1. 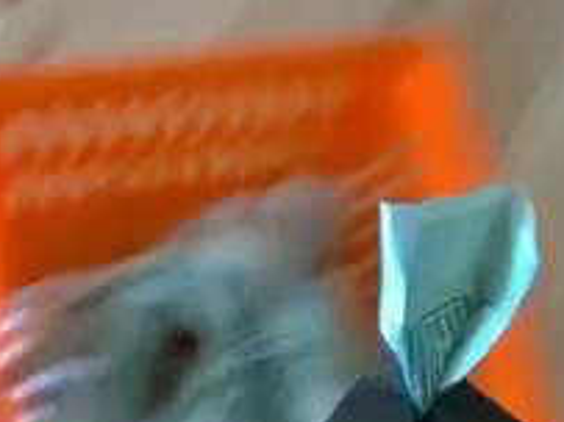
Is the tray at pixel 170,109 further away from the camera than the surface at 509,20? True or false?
False
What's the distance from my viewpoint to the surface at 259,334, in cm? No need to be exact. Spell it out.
Nineteen centimetres
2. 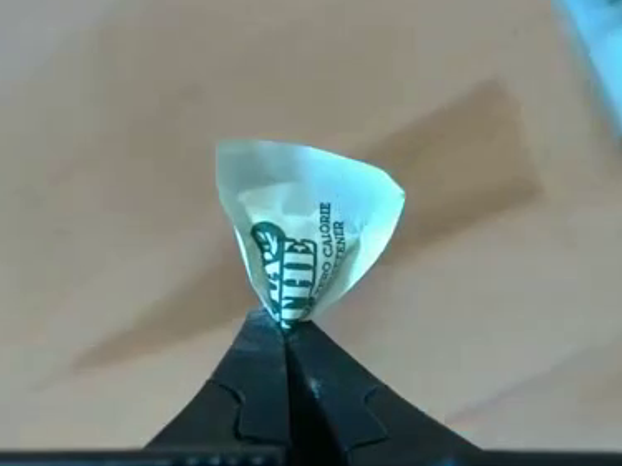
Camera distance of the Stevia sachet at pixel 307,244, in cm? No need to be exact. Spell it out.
Ten centimetres
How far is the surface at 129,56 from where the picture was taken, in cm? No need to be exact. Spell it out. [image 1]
Twenty-four centimetres
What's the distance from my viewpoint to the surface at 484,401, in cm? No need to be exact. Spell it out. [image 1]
Nine centimetres
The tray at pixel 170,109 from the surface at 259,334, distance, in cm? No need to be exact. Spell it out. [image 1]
Five centimetres
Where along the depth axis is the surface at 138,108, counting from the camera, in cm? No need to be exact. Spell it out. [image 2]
Ten centimetres
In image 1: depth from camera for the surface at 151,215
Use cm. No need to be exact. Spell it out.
Twenty-one centimetres
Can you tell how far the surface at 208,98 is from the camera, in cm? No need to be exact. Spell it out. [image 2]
Ten centimetres
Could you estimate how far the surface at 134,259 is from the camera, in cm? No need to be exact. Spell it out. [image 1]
Twenty-one centimetres
